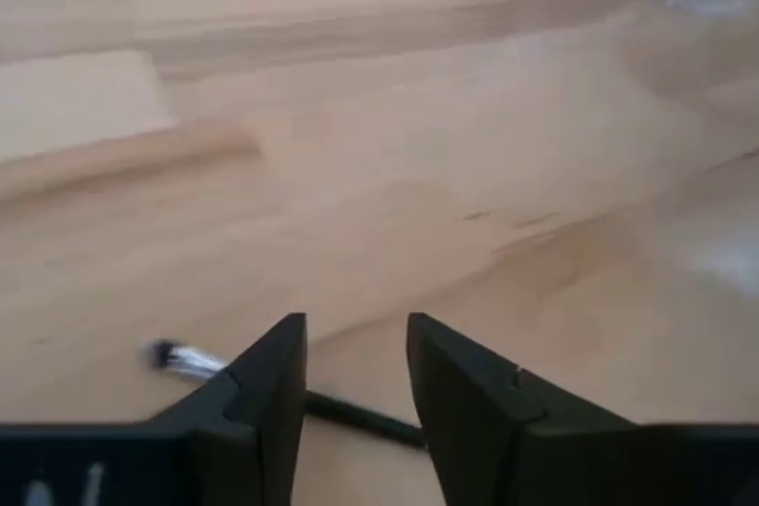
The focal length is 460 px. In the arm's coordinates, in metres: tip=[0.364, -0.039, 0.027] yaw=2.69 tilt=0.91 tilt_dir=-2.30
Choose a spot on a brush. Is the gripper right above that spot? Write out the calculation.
Brush: at (347, 413)
Where the gripper would land: (314, 372)
Error right in the picture: about 0.009 m
Error up in the picture: about -0.012 m
Picture right, in the arm's axes = (cos(yaw), sin(yaw)) = (cos(2.69), sin(2.69)) = (-0.900, 0.436)
Picture up, in the arm's axes = (-sin(yaw), cos(yaw)) = (-0.436, -0.900)
Move = error right * picture right + error up * picture up = 0.009 * (-0.900, 0.436) + (-0.012) * (-0.436, -0.900) = (-0.003, 0.015) m
New position = tip + move = (0.364, -0.039) + (-0.003, 0.015) = (0.361, -0.024) m
Distance to move = sqrt((-0.003)^2 + 0.015^2) = 0.015 m
Lined up (within 0.02 m)? 0.015 < 0.02, so yes
